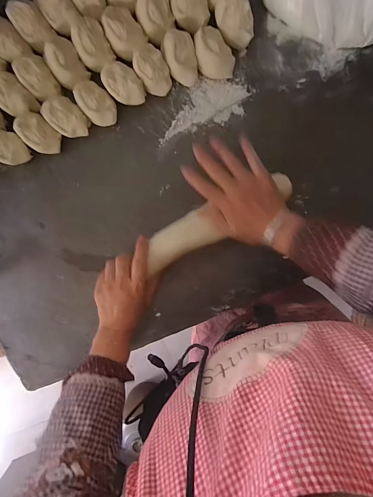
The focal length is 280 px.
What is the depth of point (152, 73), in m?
0.407
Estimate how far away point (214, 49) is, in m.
0.412
